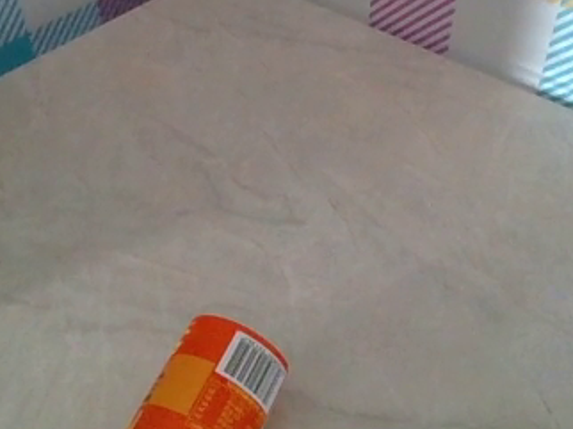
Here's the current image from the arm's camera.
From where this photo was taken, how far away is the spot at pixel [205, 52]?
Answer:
63.6 cm.
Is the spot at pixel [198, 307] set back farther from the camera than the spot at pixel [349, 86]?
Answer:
Nope.
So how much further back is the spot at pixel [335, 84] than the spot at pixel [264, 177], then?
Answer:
7.8 cm.
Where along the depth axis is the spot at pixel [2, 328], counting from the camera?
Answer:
42.8 cm.
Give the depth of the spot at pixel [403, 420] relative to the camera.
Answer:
38.2 cm.
